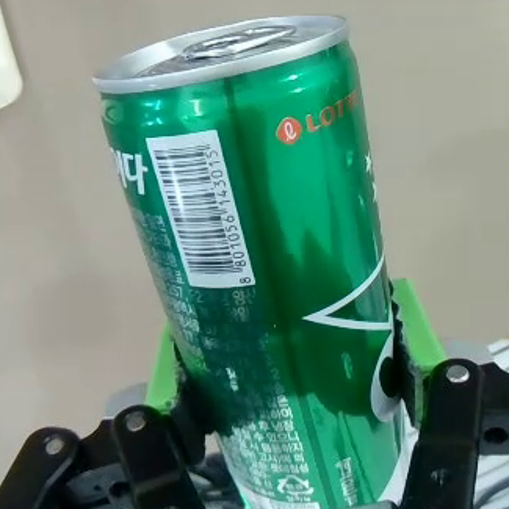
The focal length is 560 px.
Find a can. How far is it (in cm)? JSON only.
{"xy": [234, 122], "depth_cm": 9.7}
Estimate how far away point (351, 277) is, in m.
0.116
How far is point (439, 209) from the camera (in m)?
0.474
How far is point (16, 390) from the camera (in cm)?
43.2
